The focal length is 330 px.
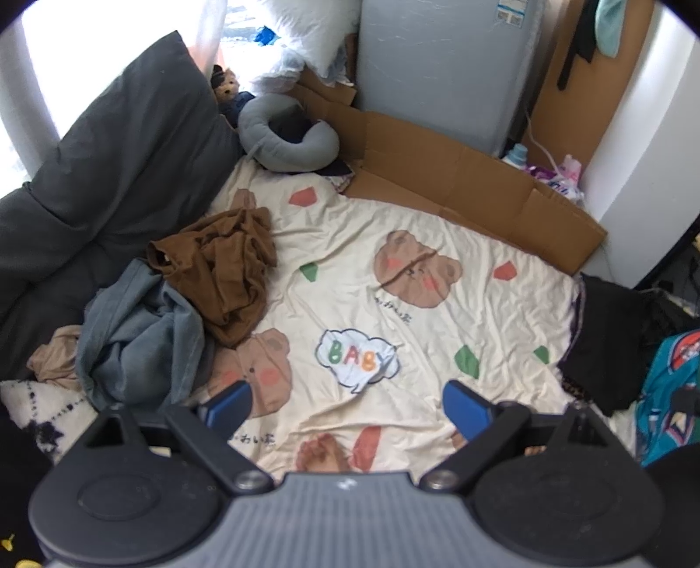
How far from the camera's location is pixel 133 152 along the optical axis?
0.553m

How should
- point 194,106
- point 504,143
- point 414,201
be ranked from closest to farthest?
point 194,106, point 504,143, point 414,201

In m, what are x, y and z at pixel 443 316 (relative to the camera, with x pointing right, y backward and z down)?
(0.225, -0.710, 0.042)

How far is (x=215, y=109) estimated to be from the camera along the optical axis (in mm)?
725

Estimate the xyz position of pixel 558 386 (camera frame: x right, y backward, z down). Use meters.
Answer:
(0.492, -0.598, 0.204)

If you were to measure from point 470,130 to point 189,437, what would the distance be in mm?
927

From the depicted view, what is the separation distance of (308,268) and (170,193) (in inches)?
16.08

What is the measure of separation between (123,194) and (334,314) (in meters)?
0.568

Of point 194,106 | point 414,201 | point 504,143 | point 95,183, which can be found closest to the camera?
point 95,183

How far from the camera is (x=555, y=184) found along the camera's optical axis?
27.76 inches

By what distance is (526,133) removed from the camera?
83.0 cm

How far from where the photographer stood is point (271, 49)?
75.1 cm

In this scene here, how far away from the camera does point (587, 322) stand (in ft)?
1.956

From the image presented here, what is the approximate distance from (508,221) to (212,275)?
79.1cm

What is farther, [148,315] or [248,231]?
[248,231]

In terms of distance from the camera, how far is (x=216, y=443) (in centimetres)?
7.2

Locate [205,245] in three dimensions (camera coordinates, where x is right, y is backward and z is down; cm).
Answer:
(-31.1, -65.8, -11.8)

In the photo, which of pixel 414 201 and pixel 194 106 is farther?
pixel 414 201

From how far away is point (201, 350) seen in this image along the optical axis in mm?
577

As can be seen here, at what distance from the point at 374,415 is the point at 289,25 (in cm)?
100.1

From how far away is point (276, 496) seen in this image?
0.174 feet

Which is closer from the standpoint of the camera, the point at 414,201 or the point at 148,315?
the point at 148,315

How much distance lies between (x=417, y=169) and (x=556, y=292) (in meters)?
0.545
